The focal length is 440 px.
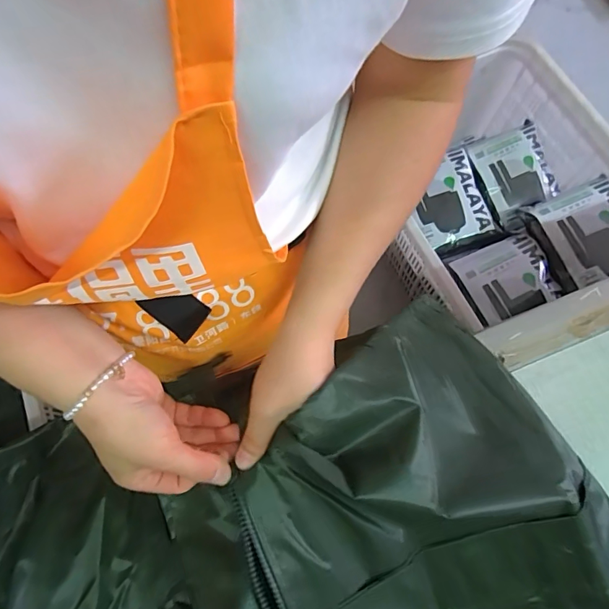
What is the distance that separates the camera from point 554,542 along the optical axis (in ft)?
1.024

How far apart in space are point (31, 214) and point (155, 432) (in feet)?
0.498

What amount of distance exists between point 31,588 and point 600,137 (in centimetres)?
133.7

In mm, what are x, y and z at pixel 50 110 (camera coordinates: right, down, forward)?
(-100, -76, 171)

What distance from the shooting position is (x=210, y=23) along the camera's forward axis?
0.155 metres

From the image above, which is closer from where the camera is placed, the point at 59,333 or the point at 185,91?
the point at 185,91

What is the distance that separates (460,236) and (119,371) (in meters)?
0.982

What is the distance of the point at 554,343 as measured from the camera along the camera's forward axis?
452 mm

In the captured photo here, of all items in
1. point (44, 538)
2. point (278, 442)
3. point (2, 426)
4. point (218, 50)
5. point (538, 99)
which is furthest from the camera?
point (538, 99)

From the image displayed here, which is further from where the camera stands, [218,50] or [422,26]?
[422,26]

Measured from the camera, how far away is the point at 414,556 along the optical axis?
0.334 meters

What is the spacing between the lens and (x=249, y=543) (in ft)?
1.005

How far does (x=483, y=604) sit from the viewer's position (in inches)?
13.08

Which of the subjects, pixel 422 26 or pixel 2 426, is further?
pixel 2 426

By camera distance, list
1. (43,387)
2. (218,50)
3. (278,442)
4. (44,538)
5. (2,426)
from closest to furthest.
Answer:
(218,50), (43,387), (278,442), (44,538), (2,426)

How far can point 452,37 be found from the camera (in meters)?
0.247

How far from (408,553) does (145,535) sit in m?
0.216

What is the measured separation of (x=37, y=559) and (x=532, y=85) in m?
1.366

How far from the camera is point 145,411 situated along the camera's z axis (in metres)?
0.286

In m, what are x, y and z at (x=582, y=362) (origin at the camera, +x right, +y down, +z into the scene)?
(0.286, 0.060, 0.451)

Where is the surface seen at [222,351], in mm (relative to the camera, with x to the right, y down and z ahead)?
(-69, 40, 368)

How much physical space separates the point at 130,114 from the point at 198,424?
0.767 feet

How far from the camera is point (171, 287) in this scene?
0.275 meters
